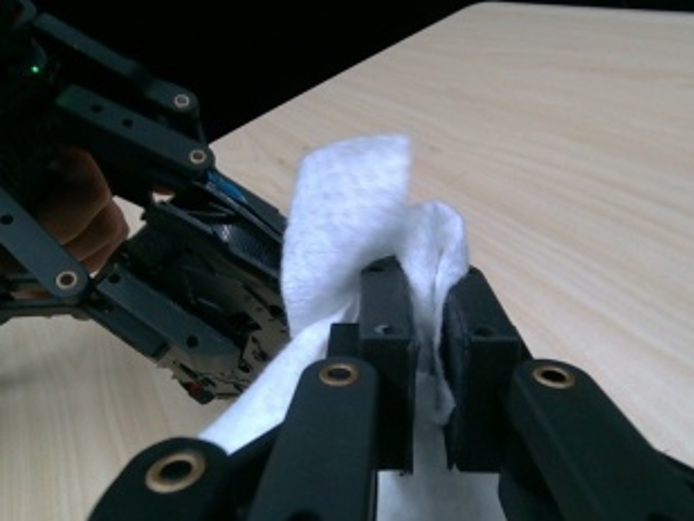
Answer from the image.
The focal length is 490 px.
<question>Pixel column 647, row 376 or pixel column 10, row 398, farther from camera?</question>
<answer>pixel column 10, row 398</answer>
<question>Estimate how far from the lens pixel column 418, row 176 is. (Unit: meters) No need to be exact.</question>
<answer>0.34 m</answer>
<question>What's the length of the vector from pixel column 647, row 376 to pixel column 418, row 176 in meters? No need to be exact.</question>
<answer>0.20 m</answer>
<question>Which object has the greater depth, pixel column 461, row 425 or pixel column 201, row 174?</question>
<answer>pixel column 201, row 174</answer>
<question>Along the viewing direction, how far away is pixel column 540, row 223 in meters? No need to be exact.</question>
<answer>0.26 m</answer>
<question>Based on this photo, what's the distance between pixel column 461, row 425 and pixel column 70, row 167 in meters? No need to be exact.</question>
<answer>0.17 m</answer>
